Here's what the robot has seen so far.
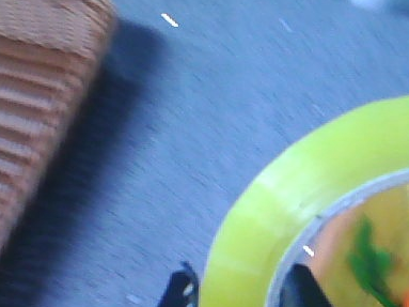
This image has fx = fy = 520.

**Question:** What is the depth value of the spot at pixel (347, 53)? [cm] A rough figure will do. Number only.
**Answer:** 48

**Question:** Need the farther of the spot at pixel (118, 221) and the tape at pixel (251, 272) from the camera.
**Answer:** spot at pixel (118, 221)

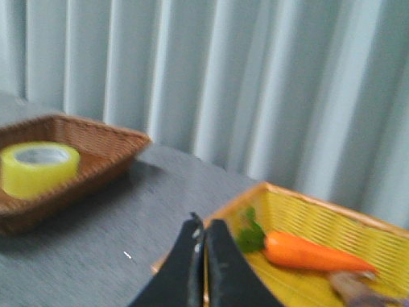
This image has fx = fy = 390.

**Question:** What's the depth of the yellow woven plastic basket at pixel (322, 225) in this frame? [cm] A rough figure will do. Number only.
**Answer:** 57

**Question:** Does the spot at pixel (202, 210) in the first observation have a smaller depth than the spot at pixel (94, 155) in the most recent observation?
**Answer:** Yes.

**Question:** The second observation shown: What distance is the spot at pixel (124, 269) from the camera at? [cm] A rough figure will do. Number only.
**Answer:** 49

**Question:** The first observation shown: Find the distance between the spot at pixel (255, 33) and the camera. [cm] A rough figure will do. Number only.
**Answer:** 51

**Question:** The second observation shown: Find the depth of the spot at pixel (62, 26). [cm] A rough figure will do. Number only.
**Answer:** 102

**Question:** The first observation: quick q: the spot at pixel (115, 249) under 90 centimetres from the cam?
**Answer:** Yes.

